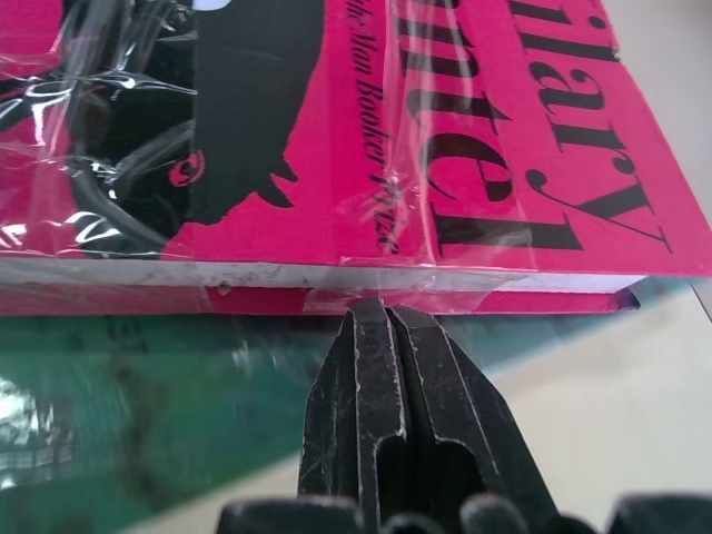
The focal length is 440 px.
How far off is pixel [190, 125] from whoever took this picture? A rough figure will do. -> 9 centimeters
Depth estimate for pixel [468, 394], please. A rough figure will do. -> 7 centimeters
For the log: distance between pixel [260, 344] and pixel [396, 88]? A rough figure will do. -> 7 centimeters
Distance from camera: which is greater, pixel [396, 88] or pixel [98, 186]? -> Pixel [396, 88]
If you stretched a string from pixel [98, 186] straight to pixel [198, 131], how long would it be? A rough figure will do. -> 2 centimeters
